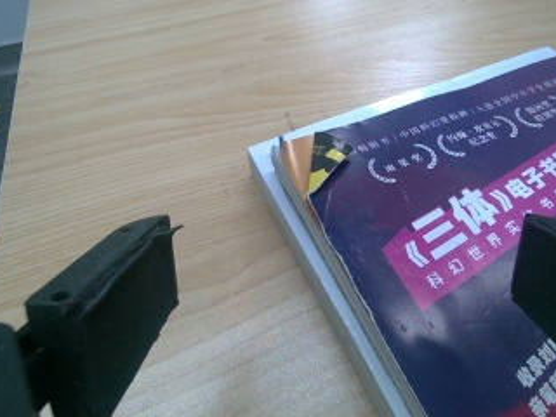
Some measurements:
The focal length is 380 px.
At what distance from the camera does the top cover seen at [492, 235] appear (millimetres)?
Somewhere near 128 millimetres.
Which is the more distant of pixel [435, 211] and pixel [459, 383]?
Pixel [435, 211] is more distant.
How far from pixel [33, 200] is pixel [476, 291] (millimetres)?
198 millimetres
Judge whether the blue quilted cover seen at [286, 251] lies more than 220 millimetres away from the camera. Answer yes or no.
I can't tell, because I don't see any blue quilted cover.
